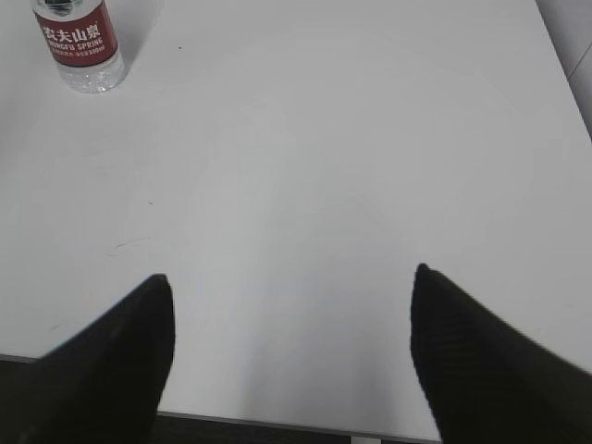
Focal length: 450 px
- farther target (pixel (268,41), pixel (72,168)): Pixel (268,41)
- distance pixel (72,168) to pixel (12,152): 6.1 centimeters
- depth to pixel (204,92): 47.6 centimeters
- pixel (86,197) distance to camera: 39.1 centimeters
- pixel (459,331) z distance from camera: 9.2 centimeters
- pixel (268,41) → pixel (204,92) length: 11.3 centimeters
